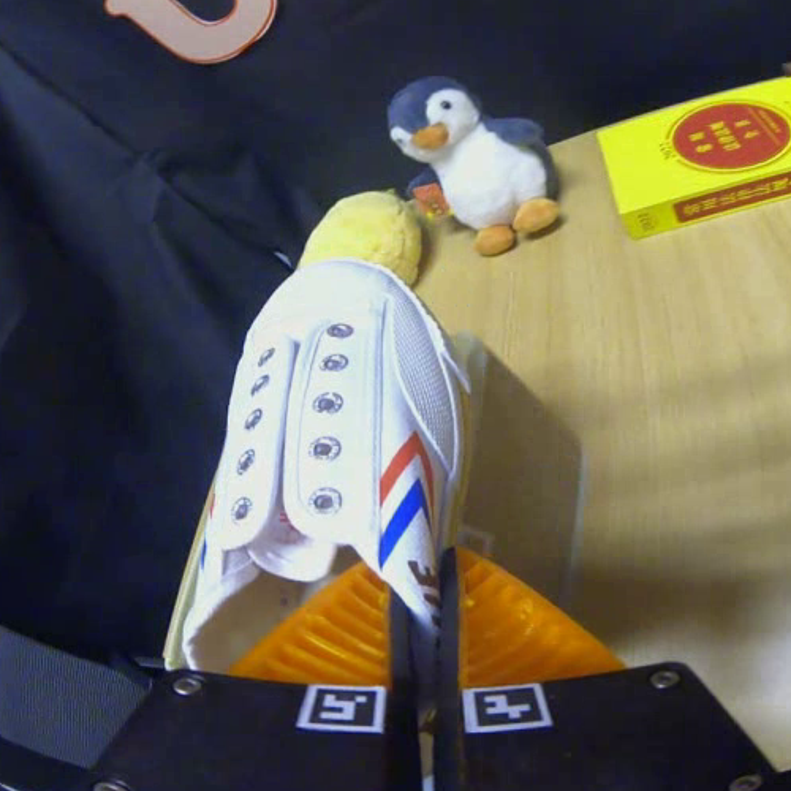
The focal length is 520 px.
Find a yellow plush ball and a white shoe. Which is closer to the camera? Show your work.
Yellow plush ball: at (363, 230), depth ≈ 57.7 cm
White shoe: at (336, 427), depth ≈ 14.3 cm
Comparison: 14.3 < 57.7
Closer: white shoe
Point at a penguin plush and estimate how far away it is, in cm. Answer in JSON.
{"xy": [480, 162], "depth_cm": 51.3}
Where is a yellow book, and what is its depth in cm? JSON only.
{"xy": [731, 155], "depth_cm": 40.2}
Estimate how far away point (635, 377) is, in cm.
38.3
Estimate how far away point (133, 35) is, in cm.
66.4
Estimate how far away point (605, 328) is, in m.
0.428
